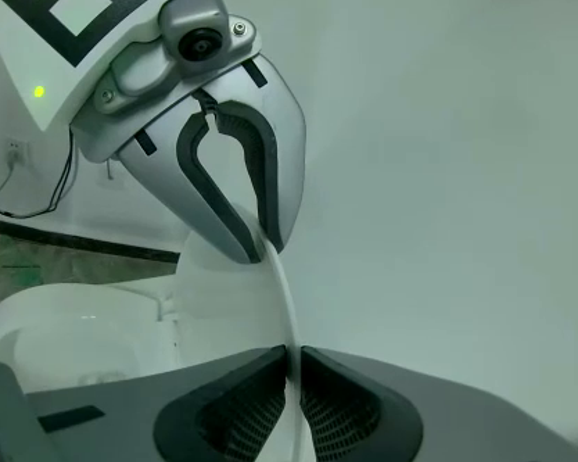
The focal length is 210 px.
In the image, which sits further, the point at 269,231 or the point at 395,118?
the point at 395,118

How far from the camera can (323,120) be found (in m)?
0.578

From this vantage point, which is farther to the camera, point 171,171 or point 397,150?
point 397,150

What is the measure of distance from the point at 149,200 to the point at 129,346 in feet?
1.602

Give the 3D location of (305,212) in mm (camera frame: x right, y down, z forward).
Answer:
(55, -61, 696)

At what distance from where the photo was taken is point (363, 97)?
540 millimetres

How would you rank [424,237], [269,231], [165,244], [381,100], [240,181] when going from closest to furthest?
1. [269,231]
2. [424,237]
3. [381,100]
4. [240,181]
5. [165,244]

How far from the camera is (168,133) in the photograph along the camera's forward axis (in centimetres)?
9.0

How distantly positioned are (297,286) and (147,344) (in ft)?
1.524

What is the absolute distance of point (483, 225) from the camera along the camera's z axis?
0.330m

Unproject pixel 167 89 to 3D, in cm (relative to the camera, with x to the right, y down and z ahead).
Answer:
(-5.4, -6.3, 7.7)

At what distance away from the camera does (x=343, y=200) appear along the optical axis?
0.601 metres

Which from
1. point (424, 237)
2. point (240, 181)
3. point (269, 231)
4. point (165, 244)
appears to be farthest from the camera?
point (165, 244)

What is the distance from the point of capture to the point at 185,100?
88mm

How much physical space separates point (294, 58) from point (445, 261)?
0.570 meters

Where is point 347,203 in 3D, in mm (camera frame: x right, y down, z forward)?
(168, -82, 592)

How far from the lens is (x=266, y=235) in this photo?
0.126 m

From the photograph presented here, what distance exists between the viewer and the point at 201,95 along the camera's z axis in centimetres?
9.2

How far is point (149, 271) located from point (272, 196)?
0.956 meters

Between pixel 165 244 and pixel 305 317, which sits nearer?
pixel 305 317

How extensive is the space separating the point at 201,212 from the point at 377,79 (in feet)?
2.103

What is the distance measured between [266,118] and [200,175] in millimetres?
45

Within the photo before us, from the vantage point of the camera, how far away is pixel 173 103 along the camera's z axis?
0.085m
